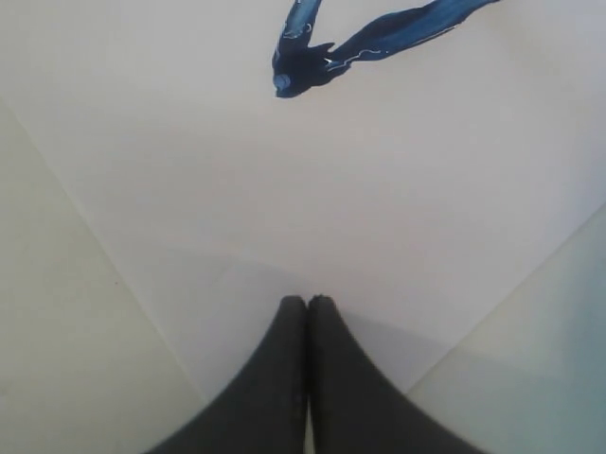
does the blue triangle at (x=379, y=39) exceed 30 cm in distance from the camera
no
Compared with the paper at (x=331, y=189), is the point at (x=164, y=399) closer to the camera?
yes
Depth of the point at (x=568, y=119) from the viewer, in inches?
The camera is 7.6 in from the point at (x=568, y=119).
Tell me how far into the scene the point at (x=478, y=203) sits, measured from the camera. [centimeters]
Roughly 17.2 cm from the viewpoint.
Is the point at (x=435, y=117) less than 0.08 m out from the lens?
no
